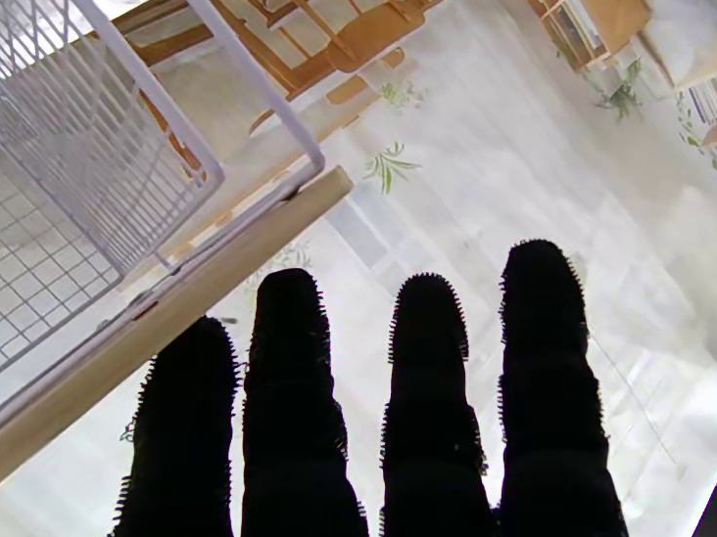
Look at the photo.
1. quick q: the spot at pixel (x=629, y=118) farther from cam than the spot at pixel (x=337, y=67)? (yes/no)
yes
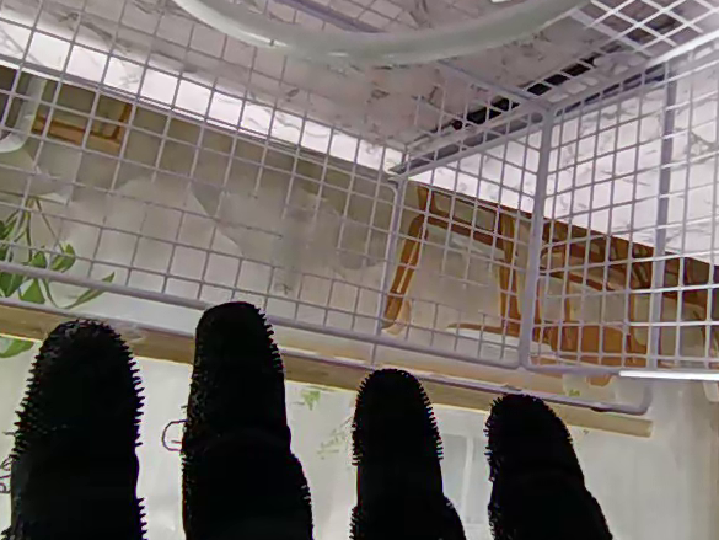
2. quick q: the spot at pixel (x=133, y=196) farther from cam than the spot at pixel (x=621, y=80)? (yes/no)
yes
